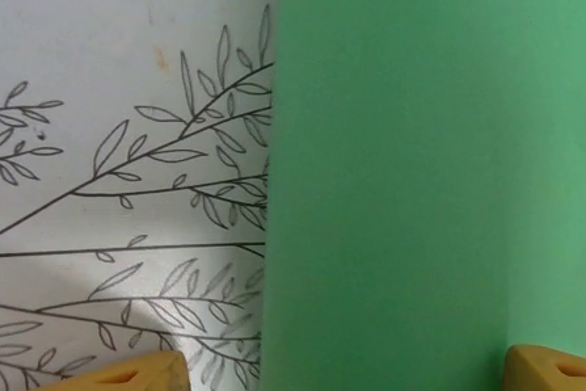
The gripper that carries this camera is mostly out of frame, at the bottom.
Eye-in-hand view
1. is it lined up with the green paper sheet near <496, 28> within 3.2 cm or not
nope
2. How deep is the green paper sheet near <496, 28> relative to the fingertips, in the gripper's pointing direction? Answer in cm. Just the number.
2.1
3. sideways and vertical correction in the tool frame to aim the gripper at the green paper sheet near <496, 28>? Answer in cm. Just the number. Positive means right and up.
2.5, 5.8
